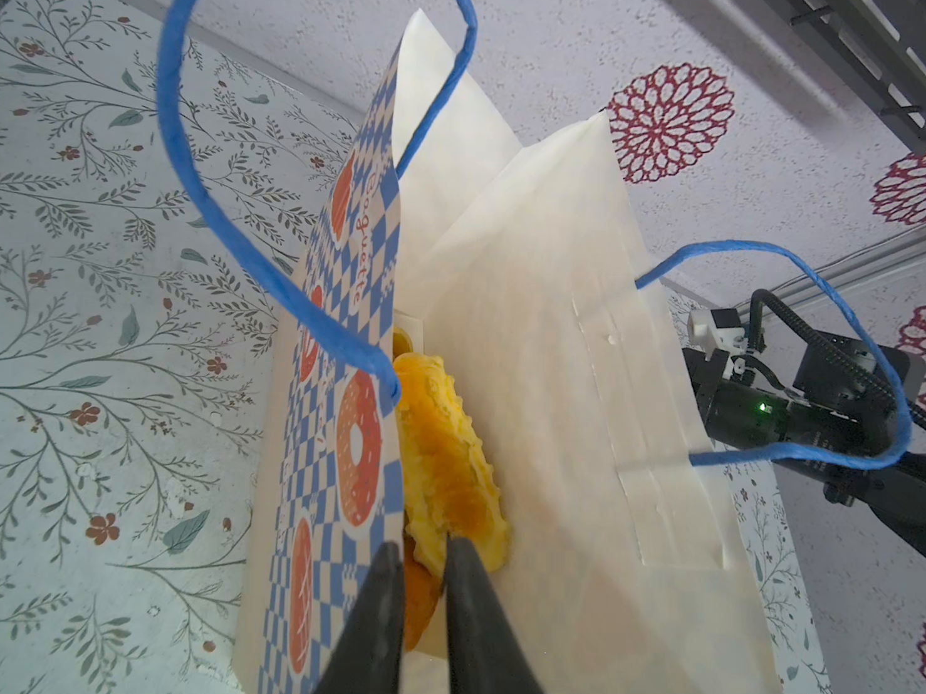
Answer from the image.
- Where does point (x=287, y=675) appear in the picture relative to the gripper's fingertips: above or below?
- below
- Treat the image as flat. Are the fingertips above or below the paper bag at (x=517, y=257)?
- below
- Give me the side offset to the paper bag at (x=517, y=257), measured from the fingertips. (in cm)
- right by 6.1 cm
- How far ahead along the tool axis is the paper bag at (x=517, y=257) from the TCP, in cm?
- approximately 20.6 cm
